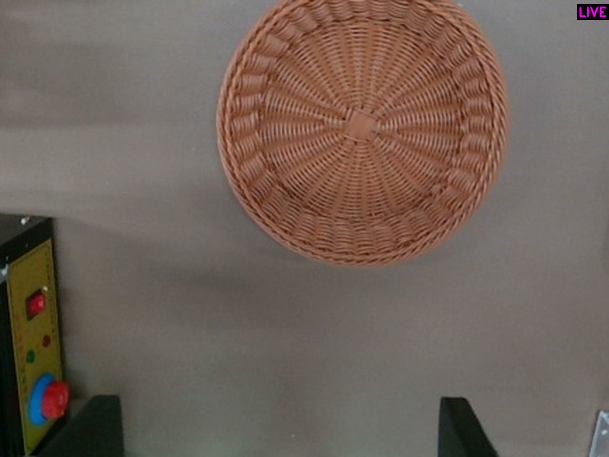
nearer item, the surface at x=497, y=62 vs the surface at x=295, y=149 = The surface at x=497, y=62
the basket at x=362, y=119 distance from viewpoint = 23.2 inches
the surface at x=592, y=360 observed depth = 26.4 inches
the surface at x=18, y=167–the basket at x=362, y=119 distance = 15.4 inches
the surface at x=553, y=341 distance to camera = 26.2 inches
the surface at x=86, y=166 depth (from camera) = 24.6 inches
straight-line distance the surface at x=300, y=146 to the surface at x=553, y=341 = 15.6 inches
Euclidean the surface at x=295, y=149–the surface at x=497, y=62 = 8.9 inches
